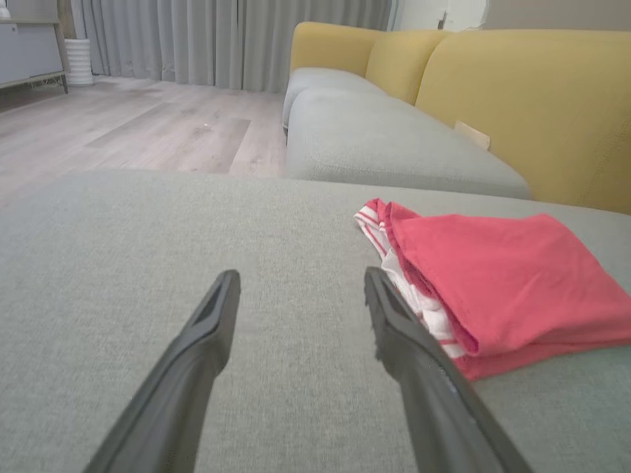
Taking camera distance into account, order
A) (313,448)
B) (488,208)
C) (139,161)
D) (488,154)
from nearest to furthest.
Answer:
(313,448), (488,208), (488,154), (139,161)

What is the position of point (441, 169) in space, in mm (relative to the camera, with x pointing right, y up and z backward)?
(279, 149, -733)

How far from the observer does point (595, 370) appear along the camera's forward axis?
23.8cm

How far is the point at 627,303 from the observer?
267 mm

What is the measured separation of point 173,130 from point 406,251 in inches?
79.00

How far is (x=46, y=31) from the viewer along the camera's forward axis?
2.131 meters

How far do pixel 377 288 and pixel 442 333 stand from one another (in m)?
0.157

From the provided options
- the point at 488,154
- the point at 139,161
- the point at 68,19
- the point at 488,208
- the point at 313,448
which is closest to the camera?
the point at 313,448

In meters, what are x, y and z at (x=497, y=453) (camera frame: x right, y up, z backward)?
(0.030, -0.036, -0.051)

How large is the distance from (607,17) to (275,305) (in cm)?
141.0

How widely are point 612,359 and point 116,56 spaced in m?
4.363

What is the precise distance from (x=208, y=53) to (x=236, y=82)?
1.304ft

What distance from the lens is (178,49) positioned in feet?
10.962

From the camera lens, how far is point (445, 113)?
1334mm

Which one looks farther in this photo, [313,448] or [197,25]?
[197,25]

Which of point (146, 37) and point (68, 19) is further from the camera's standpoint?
point (146, 37)

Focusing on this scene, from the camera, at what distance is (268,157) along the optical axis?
1702mm

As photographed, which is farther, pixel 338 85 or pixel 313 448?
pixel 338 85

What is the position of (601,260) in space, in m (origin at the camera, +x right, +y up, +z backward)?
(0.330, -0.028, -0.373)

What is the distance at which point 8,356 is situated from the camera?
18.5cm

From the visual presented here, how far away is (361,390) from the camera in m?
0.202

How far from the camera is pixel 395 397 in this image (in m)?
0.201

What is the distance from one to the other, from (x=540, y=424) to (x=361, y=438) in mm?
120
